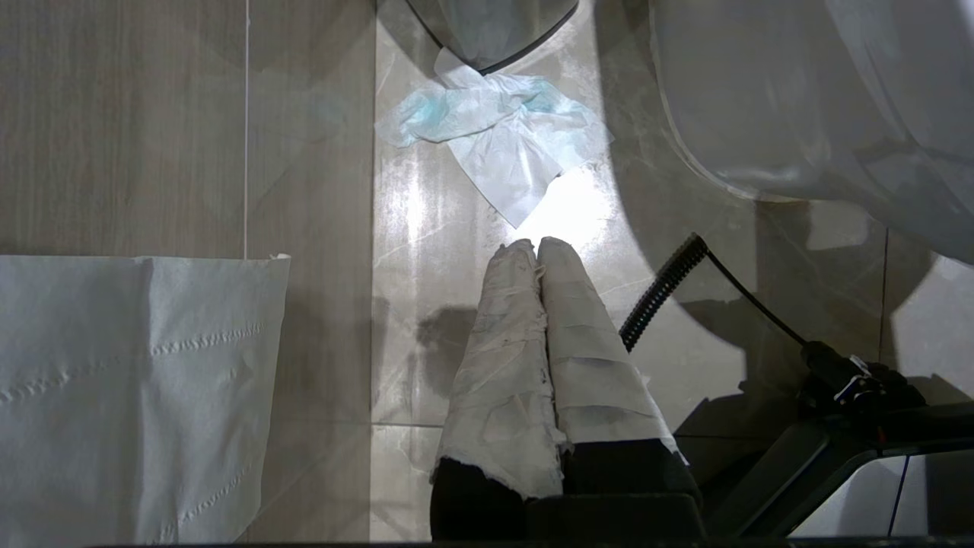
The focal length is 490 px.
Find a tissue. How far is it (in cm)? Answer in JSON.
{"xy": [519, 134], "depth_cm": 59.1}
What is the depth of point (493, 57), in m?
0.555
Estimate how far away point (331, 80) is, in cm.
46.7
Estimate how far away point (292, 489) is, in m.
0.419
